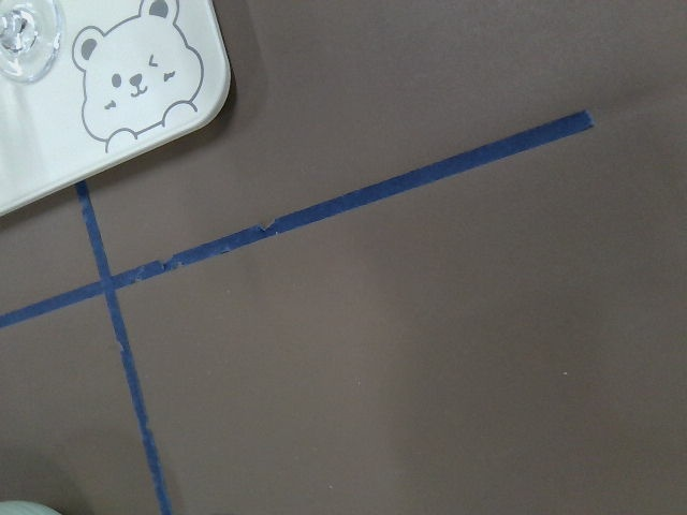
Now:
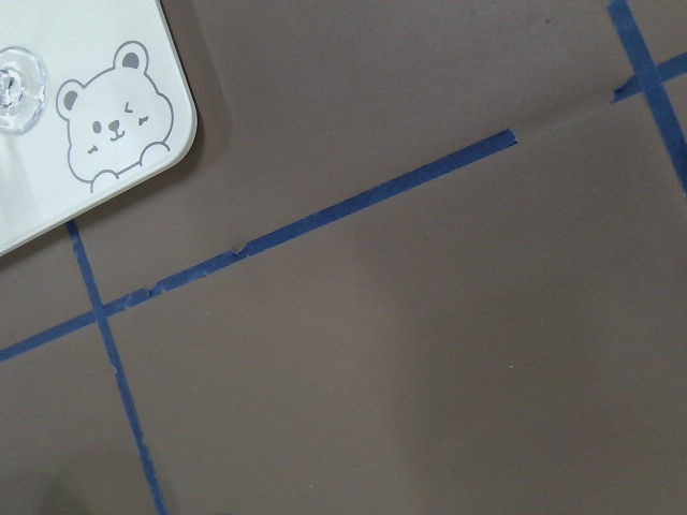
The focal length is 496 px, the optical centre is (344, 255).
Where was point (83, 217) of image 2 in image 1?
[95, 178]
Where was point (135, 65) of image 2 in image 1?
[164, 14]
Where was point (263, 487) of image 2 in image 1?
[277, 484]
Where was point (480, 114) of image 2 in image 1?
[553, 91]
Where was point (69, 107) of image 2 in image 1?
[86, 57]
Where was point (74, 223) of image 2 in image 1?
[85, 185]
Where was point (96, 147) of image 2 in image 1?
[114, 102]
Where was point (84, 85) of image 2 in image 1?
[104, 33]
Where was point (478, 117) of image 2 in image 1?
[551, 95]
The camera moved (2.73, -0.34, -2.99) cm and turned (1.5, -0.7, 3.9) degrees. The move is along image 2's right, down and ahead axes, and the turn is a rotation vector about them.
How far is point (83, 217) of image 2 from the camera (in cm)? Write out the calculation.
Same point in image 1: (95, 178)
Lens distortion: small
With the camera's turn undone = (95, 178) rotated by (-1.5, 0.7, -3.9) degrees = (99, 208)
Shift in x = 99 - 83 = 16 px
Pixels from centre = 99 - 344 = -245 px
Depth = (focal length · move right - pixels from centre · move ahead) / shift = (496 · 2.73 - (-245) · (-2.99)) / 16 = (1354.08 - 732.55) / 16 = 621.53 / 16 = 38.8 cm
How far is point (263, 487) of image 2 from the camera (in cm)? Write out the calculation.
Same point in image 1: (277, 484)
Lens distortion: small
With the camera's turn undone = (277, 484) rotated by (-1.5, 0.7, -3.9) degrees = (299, 503)
Shift in x = 299 - 263 = 36 px
Pixels from centre = 299 - 344 = -45 px
Depth = (focal length · move right - pixels from centre · move ahead) / shift = (496 · 2.73 - (-45) · (-2.99)) / 36 = (1354.08 - 134.55) / 36 = 1219.53 / 36 = 33.9 cm
